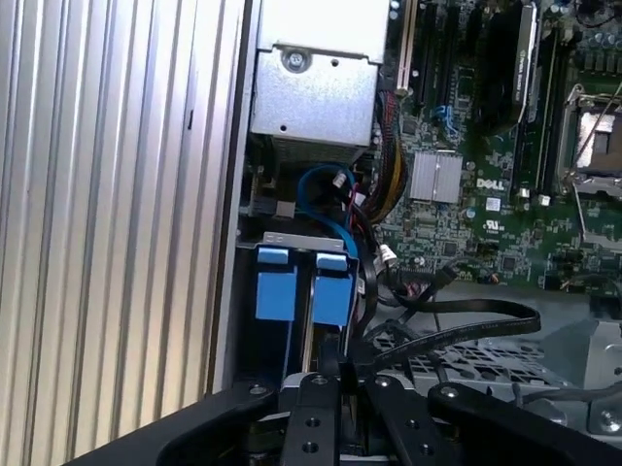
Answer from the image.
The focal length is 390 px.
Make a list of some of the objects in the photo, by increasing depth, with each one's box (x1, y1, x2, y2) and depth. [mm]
- black flat cable: [373, 299, 541, 371]; 189 mm
- black flat cable: [523, 382, 622, 405]; 244 mm
- black flat cable: [352, 249, 379, 339]; 244 mm
- multicolored wire bundle: [363, 91, 408, 223]; 270 mm
- blue cable: [296, 164, 358, 258]; 272 mm
- blue cable: [434, 106, 447, 121]; 331 mm
- silver heatsink: [409, 150, 463, 204]; 340 mm
- CPU socket: [573, 100, 622, 199]; 351 mm
- green motherboard: [377, 23, 622, 294]; 356 mm

